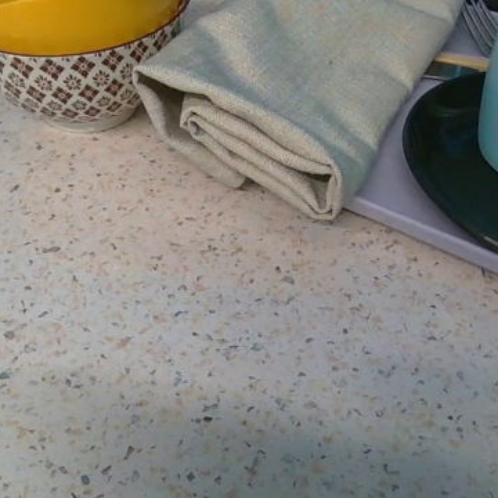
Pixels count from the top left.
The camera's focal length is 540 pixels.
Query: The orange-lined patterned bowl at <83, 90> stays where it is. Does the beige cloth at <280, 90> need to be moved left or right to reach it?
A) left
B) right
Result: A)
Query: Based on this camera view, which vertical direction (down or up) decreases the gripper's distance from the beige cloth at <280, 90>?
A) down
B) up
Result: B)
